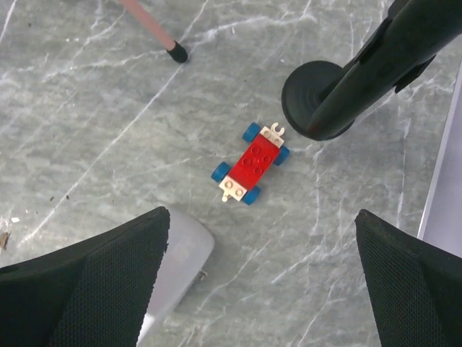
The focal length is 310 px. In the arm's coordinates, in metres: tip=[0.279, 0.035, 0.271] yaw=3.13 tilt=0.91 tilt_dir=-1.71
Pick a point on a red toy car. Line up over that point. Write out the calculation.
Red toy car: pixel (236, 178)
Where the gripper would land: (237, 192)
Error right in the image ~ -0.002 m
Error up in the image ~ 0.016 m
Image right, in the arm's axes = (cos(yaw), sin(yaw)) = (cos(3.13), sin(3.13)) = (-1.000, 0.012)
Image up, in the arm's axes = (-sin(yaw), cos(yaw)) = (-0.012, -1.000)
Move = error right * image right + error up * image up = -0.002 * (-1.000, 0.012) + 0.016 * (-0.012, -1.000) = (0.002, -0.016) m
Goal = tip + move = (0.279, 0.035) + (0.002, -0.016) = (0.281, 0.019) m
Distance to move = sqrt(0.002**2 + (-0.016)**2) = 0.016 m
Lined up to begin with (within 0.02 m)? 0.016 < 0.02, so yes
